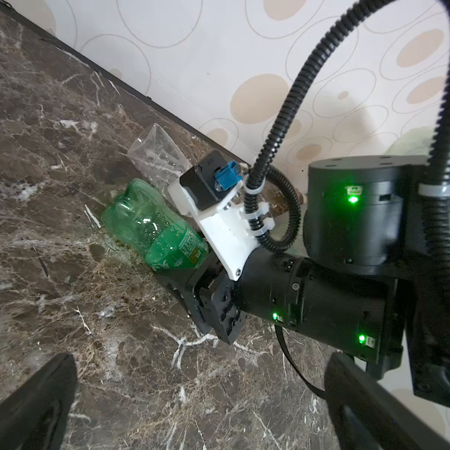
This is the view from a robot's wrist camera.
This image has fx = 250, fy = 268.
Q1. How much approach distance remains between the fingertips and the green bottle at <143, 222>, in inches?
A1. about 6.6 inches

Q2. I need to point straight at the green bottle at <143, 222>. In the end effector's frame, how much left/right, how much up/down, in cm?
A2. left: 5.4 centimetres / down: 2.5 centimetres

